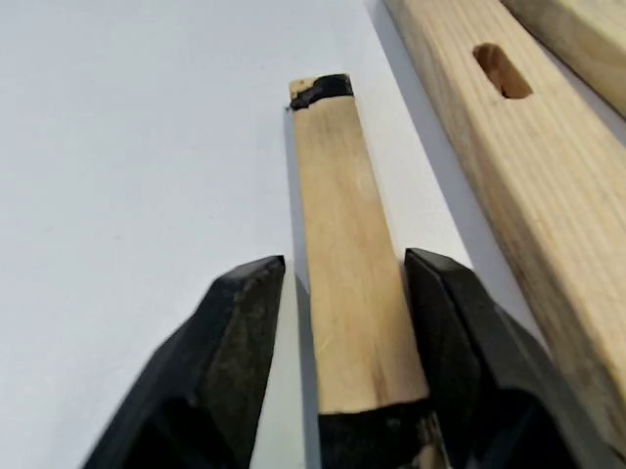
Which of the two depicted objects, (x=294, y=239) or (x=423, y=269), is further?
(x=294, y=239)

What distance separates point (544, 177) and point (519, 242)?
2.0 centimetres

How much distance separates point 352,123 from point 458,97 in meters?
0.039

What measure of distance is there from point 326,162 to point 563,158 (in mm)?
74

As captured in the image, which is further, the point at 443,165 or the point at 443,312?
the point at 443,165

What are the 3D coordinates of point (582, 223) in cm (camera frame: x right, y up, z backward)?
(6.7, 0.7, -7.8)

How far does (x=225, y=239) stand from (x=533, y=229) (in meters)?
0.100

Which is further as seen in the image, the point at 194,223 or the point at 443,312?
the point at 194,223

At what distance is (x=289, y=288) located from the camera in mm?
103

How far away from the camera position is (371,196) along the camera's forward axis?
9.9 centimetres

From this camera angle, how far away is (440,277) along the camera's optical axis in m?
0.069

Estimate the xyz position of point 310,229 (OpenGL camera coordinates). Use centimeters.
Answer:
(-0.6, 0.7, -9.5)

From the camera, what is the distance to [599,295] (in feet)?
0.228

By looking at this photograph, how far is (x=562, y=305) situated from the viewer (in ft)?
0.244

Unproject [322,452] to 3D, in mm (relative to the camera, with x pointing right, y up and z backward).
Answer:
(-2, -46, -67)

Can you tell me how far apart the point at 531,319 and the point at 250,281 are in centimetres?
8.1

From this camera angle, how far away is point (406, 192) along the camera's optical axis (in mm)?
115

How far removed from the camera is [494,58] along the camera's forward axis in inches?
4.80

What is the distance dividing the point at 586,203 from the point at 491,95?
0.165 ft

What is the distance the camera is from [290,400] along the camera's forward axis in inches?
3.43

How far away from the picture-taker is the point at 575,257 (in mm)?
74
